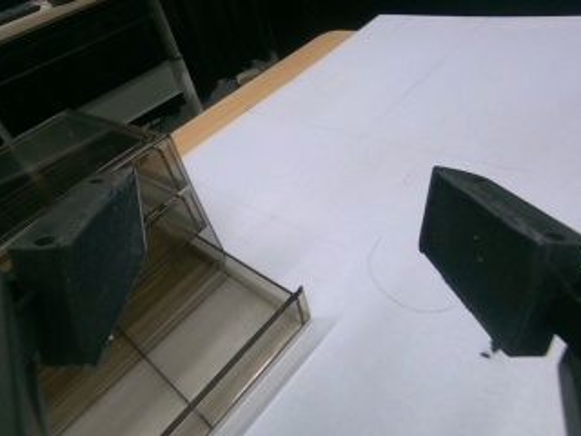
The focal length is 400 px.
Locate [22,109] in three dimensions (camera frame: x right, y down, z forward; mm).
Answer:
(-892, -360, 1246)

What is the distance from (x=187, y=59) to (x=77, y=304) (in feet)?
5.82

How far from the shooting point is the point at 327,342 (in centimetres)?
21.6

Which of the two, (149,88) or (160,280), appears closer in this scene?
(160,280)

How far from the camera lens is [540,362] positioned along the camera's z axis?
188 mm

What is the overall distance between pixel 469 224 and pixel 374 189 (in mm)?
208

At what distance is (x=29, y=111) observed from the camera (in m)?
1.26

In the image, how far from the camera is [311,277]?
25.1 cm

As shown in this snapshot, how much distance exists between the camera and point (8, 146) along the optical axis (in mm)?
260

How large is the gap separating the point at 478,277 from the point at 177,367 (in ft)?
0.59

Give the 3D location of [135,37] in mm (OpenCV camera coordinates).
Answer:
(-595, -693, 1466)

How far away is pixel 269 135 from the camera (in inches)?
15.49

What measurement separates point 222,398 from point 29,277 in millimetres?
147

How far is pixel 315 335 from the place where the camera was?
0.22 m

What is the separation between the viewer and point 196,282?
264 millimetres

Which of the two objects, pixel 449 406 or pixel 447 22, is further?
pixel 447 22

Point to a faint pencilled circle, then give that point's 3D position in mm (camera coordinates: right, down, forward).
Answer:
(413, 277), at (71, 35, 236)

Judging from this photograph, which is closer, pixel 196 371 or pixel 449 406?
pixel 449 406
